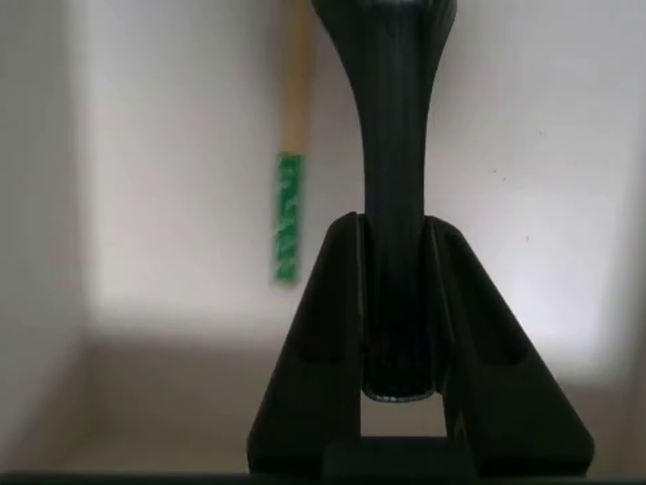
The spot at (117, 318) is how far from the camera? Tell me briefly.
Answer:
The depth is 10.4 inches.
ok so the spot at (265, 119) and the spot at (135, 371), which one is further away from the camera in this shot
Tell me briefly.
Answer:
The spot at (135, 371).
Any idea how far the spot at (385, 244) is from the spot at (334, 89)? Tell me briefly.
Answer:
approx 4.7 inches
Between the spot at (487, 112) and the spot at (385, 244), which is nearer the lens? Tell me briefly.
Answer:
Should be the spot at (385, 244).
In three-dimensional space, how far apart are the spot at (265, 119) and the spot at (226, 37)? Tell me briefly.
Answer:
Roughly 1.6 inches.
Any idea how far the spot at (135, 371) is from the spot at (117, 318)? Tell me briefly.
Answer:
Roughly 1.4 inches.
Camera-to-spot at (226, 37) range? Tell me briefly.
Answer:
8.2 inches from the camera.
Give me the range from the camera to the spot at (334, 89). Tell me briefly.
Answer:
Somewhere near 8.1 inches.
